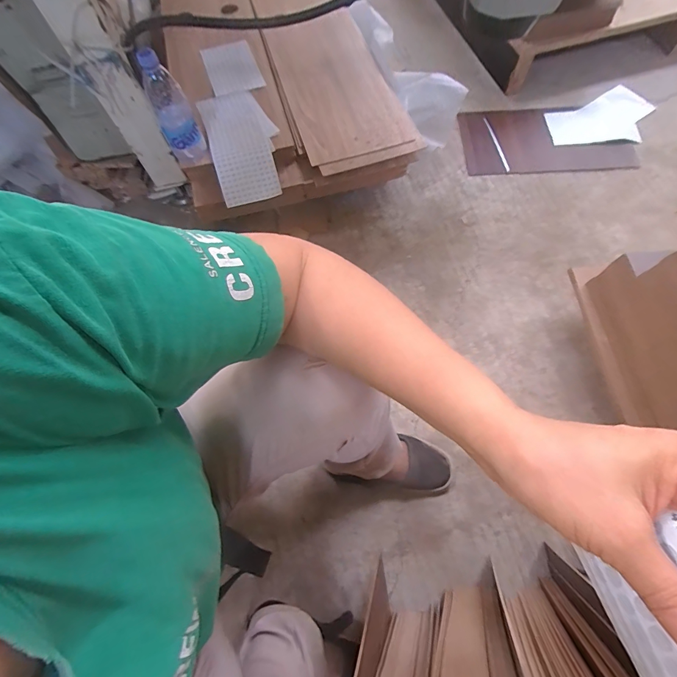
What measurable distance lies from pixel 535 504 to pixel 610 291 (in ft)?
2.026

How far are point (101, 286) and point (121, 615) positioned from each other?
17.8 centimetres

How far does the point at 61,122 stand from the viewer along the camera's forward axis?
0.809 meters

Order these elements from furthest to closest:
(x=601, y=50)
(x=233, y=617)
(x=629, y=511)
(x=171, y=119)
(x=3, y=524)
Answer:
(x=601, y=50) > (x=171, y=119) > (x=233, y=617) > (x=629, y=511) > (x=3, y=524)

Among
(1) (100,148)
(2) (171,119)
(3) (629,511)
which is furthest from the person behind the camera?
(1) (100,148)

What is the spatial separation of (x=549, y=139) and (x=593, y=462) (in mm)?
1115

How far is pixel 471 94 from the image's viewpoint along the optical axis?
1146mm

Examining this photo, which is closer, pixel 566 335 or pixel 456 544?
pixel 456 544

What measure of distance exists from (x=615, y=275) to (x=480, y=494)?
1.498 feet

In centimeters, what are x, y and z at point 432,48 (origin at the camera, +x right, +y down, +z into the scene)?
(30.8, -95.4, 117.0)

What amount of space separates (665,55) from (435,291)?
3.721 ft

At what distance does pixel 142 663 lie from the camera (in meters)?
0.203

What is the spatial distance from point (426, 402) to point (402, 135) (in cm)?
79.7

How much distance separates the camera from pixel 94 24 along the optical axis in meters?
0.606

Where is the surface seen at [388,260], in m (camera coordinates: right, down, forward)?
(0.122, -0.191, 0.875)

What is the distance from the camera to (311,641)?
1.658 feet

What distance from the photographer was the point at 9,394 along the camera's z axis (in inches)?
4.94

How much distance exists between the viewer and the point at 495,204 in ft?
2.976

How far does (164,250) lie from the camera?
0.187 m

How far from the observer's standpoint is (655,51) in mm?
1074

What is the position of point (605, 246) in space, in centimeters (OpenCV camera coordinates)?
(63.5, -21.9, 84.4)

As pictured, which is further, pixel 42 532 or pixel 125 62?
pixel 125 62

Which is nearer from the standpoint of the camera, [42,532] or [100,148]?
[42,532]
